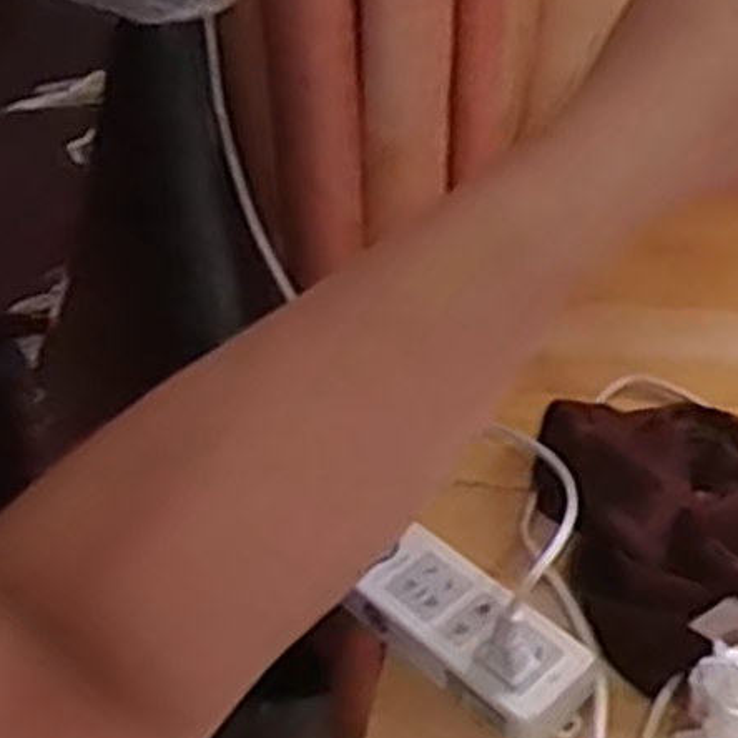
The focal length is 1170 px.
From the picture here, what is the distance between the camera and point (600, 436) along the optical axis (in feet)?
2.18

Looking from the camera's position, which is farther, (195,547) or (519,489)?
(519,489)

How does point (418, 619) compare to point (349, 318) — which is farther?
point (418, 619)

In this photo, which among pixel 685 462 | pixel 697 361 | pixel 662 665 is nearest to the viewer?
pixel 662 665

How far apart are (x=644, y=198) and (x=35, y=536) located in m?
0.19

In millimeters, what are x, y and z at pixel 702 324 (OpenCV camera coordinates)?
(233, -31, 807)

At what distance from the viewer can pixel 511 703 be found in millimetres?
564

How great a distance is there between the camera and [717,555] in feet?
1.96

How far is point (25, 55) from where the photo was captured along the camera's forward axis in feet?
1.64

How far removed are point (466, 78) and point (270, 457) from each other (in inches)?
20.22

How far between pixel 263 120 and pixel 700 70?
47.2cm

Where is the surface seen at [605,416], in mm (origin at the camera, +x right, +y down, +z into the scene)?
(145, 29, 712)

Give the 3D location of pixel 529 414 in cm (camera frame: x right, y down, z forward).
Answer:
(10.3, 2.9, 74.9)

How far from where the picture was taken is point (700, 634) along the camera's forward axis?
585 mm

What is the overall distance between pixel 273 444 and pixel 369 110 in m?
0.44

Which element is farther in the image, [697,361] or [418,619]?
[697,361]

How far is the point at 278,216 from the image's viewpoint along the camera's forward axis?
75.8cm

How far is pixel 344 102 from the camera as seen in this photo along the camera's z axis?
0.73 m

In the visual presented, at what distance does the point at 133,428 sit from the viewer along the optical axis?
336mm

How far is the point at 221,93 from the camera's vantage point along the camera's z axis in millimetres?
709

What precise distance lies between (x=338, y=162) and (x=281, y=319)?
432 millimetres

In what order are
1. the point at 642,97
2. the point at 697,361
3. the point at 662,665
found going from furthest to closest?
1. the point at 697,361
2. the point at 662,665
3. the point at 642,97

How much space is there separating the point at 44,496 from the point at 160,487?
0.123ft
